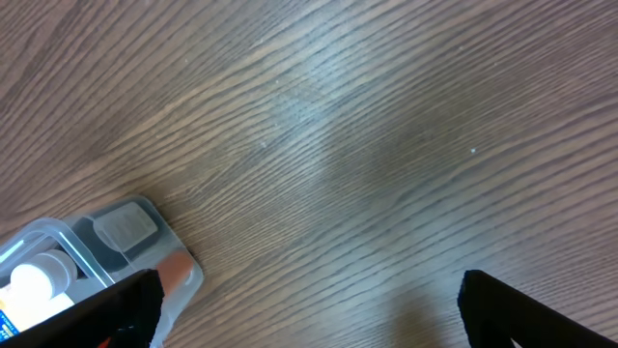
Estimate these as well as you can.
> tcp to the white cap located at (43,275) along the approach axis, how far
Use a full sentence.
In the pointing direction, the distance still to close between the jaws and the white cap located at (43,275) is 8 cm.
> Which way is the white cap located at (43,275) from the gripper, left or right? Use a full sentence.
With respect to the fingers, the white cap located at (43,275) is located on the left.
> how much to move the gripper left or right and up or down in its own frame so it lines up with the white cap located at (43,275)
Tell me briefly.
You'd move 17 cm left and 7 cm down.
